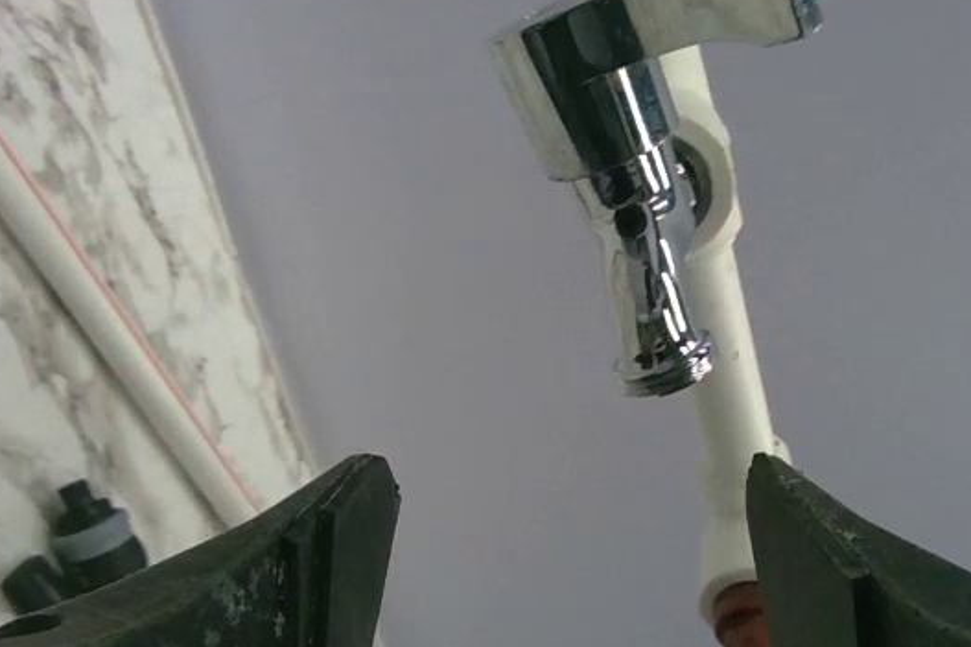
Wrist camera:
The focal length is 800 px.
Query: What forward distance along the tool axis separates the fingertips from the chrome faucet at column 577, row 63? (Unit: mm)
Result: 46 mm.
